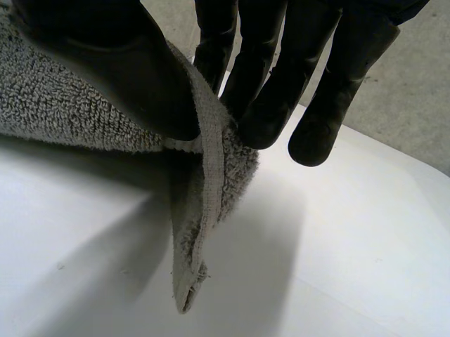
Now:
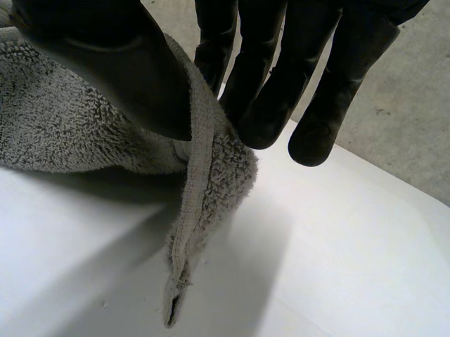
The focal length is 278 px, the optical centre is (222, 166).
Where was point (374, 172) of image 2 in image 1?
[364, 141]
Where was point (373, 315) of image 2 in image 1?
[364, 270]
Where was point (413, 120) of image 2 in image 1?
[401, 85]
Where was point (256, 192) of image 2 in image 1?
hidden
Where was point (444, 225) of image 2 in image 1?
[436, 187]
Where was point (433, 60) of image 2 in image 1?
[419, 20]
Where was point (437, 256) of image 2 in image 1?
[430, 214]
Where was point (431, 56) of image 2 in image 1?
[416, 16]
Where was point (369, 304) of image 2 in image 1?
[360, 260]
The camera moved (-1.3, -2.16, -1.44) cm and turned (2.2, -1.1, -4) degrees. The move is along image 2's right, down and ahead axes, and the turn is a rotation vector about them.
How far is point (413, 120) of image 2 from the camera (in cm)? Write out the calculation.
Same point in image 1: (401, 85)
Lens distortion: small
With the camera's turn undone = (401, 85) rotated by (-2.2, 1.1, 4) degrees = (412, 108)
Shift in y = 108 - 120 = -12 px
Pixels from centre = 108 - 166 = -58 px
Depth = (focal length * move down - pixels from centre * move ahead) / shift = (278 * (-2.16) - (-58) * (-1.44)) / (-12) = (-600.48 - 83.52) / (-12) = -684 / (-12) = 57.0 cm
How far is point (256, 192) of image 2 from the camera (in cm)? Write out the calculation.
Same point in image 1: hidden, so can't triangulate
Estimated depth ≈ 25.8 cm
